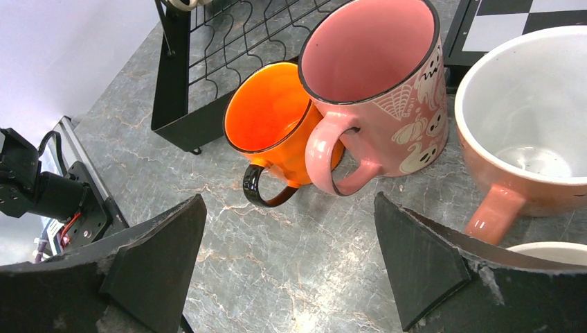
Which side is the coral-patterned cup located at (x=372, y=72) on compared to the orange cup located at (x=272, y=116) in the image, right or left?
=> right
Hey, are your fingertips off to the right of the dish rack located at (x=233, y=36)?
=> yes
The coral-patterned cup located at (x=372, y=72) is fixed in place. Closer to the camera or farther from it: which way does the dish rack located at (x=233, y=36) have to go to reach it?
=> closer
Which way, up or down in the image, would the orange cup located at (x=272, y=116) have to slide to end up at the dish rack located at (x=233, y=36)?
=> up
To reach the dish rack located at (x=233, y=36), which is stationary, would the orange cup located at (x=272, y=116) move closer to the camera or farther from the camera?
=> farther
